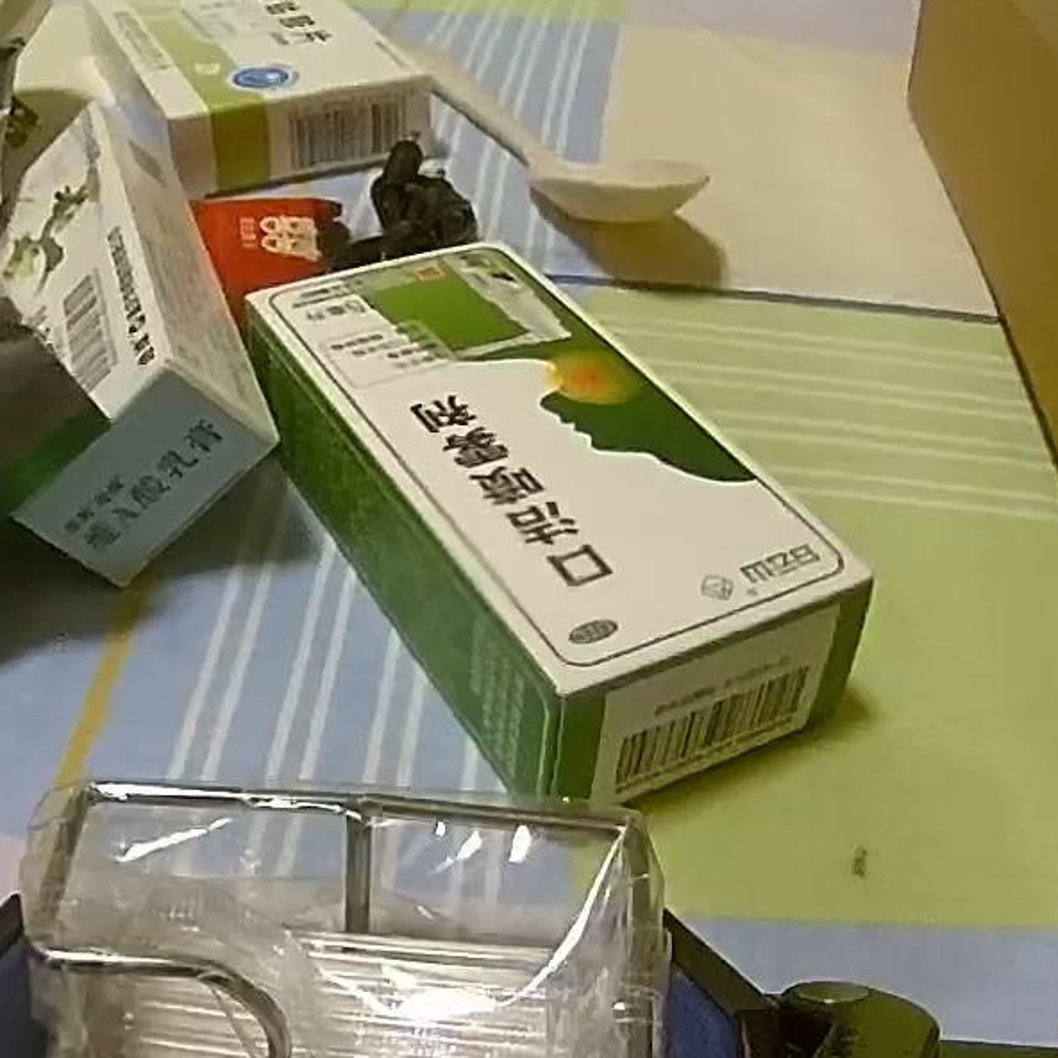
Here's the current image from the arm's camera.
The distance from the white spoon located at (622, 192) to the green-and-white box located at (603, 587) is 0.146 metres.
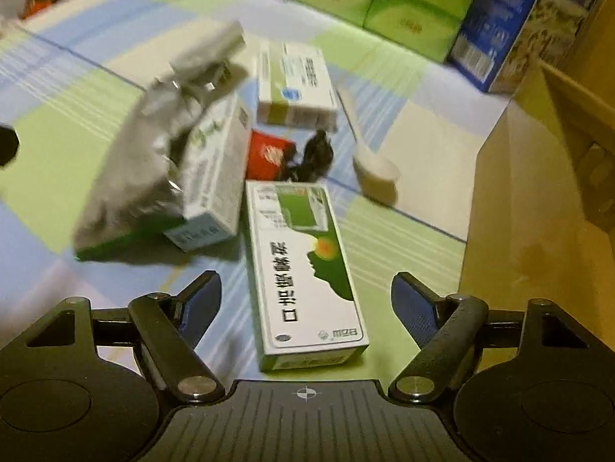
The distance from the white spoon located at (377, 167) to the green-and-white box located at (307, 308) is 0.144 metres.
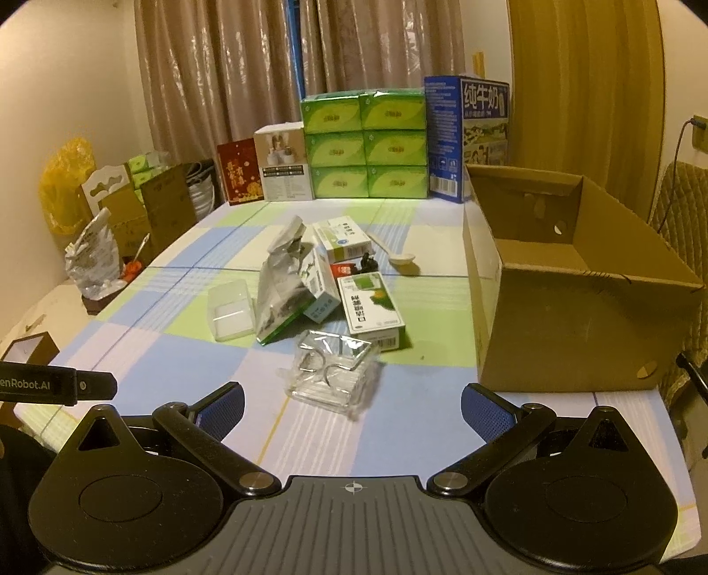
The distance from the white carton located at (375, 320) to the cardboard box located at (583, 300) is 0.200 metres.
